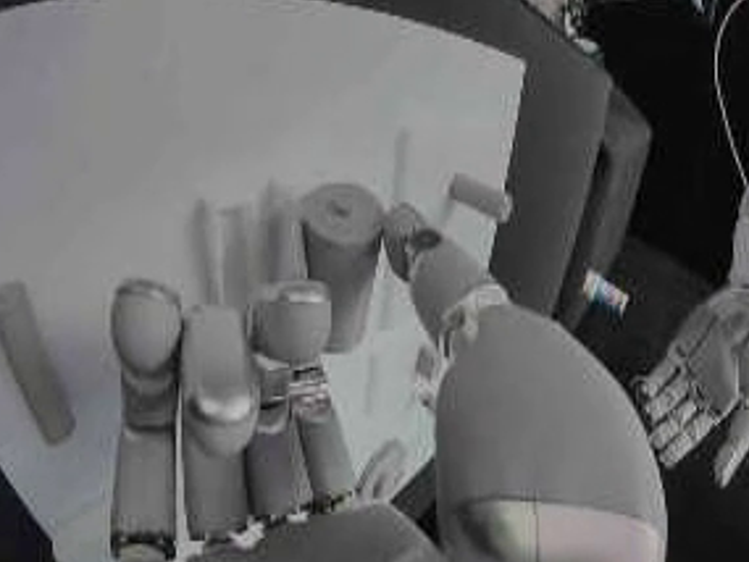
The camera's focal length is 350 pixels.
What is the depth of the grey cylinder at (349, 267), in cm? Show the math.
Physical size ≈ 2.8 cm
Edges: (308, 267), (374, 267)
Size in pixels = 374 − 308 = 66 px
Depth = focal length × physical size / size in pixels = 350 × 2.8 / 66 = 14.8 cm
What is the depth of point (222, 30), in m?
0.109
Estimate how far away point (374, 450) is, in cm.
30.9
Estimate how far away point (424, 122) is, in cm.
19.9
